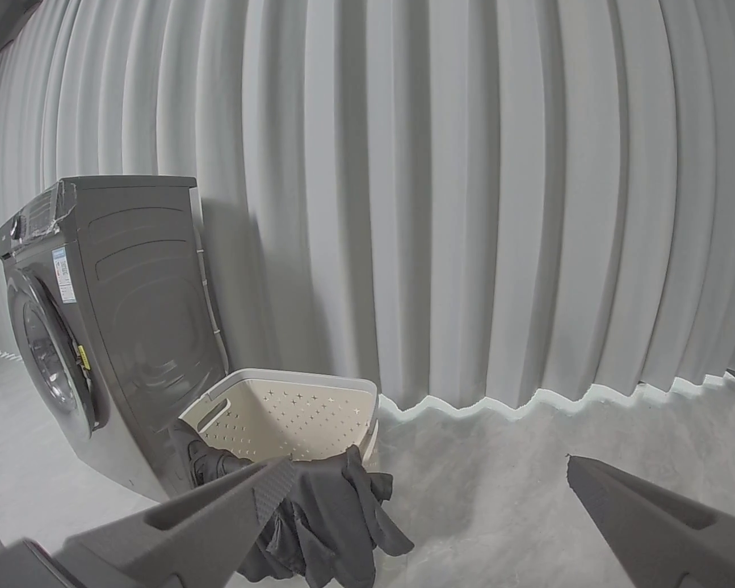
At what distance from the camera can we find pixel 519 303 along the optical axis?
0.84 m

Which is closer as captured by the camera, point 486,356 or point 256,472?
point 256,472

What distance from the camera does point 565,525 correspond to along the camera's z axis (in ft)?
1.57

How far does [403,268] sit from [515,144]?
49.4 cm

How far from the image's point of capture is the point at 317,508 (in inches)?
15.19

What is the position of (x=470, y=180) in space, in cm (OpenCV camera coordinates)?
(27.6, -32.2, 76.2)

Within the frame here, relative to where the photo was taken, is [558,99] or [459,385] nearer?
[558,99]

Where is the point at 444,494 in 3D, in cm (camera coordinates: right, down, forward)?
(18.4, 52.8, 65.9)

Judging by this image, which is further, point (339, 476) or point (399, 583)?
point (399, 583)

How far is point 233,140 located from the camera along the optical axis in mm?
918

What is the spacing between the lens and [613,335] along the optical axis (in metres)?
0.83

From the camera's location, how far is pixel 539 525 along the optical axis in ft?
1.64

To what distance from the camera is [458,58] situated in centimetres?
68.4

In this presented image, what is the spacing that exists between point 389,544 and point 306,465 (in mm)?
206

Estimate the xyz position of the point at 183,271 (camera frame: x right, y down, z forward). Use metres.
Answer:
(-0.516, -0.068, 0.780)

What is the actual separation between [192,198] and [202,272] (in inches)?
8.92

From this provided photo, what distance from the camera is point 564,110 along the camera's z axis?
69.0 cm

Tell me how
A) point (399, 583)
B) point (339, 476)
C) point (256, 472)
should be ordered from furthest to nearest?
point (399, 583), point (339, 476), point (256, 472)

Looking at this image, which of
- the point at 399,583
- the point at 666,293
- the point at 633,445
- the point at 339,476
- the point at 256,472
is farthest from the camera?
the point at 666,293

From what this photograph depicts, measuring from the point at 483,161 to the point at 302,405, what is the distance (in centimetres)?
80.7

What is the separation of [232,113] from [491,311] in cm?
108.7

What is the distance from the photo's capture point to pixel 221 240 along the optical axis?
0.96m

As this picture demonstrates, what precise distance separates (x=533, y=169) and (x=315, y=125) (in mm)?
656
